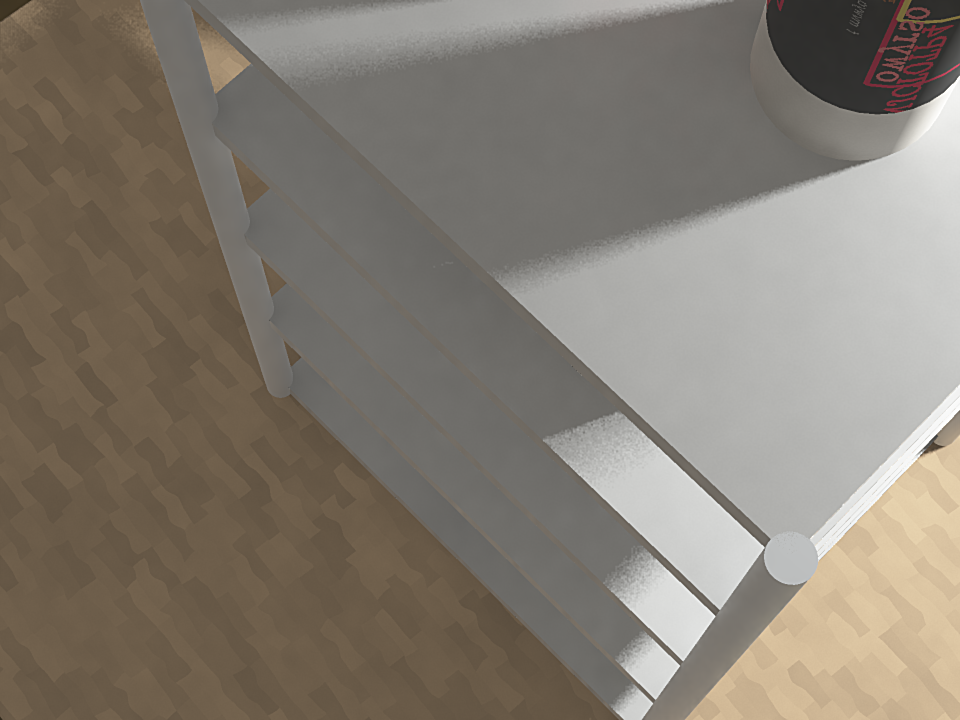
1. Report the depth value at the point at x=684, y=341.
26.7 inches
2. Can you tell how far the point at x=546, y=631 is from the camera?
46.8 inches
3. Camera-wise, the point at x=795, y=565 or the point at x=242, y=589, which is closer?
the point at x=795, y=565
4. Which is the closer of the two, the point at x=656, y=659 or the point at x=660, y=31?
the point at x=660, y=31
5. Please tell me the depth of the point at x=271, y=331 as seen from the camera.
44.4 inches
